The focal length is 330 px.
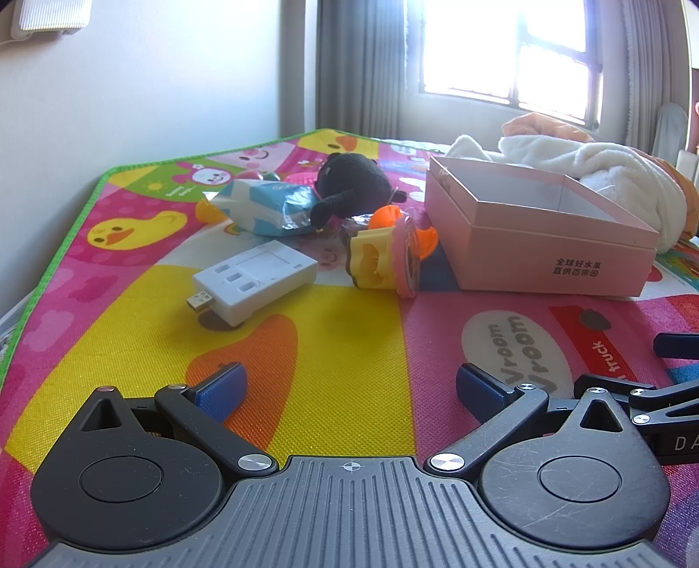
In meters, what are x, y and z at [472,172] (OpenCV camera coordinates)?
(0.150, -0.141, 0.360)

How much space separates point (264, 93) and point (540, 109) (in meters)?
1.922

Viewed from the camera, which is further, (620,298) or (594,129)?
(594,129)

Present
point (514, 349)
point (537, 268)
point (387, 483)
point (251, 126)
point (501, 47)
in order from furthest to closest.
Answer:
point (501, 47) → point (251, 126) → point (537, 268) → point (514, 349) → point (387, 483)

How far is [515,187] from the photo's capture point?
1.186 ft

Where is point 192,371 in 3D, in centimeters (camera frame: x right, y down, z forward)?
(-8.0, 4.2, 14.8)

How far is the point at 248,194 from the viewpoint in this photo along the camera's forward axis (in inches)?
10.95

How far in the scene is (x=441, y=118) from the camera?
6.105ft

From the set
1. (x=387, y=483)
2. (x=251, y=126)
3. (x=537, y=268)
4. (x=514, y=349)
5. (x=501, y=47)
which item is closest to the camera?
(x=387, y=483)

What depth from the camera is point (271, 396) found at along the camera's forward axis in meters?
0.141

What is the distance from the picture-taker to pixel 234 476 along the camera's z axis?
0.191 ft

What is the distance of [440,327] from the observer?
193 millimetres

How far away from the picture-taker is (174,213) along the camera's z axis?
36.7 cm

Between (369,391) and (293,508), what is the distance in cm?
10.2

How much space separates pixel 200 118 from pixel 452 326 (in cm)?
76.2

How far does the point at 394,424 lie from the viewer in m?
0.131

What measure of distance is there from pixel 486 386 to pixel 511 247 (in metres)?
0.138

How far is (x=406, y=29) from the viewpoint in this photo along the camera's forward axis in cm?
155.9

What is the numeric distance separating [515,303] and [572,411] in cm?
15.9

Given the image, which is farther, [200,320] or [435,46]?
[435,46]

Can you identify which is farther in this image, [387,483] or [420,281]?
[420,281]

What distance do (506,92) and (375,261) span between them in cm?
233.2

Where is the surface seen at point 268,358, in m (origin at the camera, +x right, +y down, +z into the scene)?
(-0.042, 0.037, 0.163)
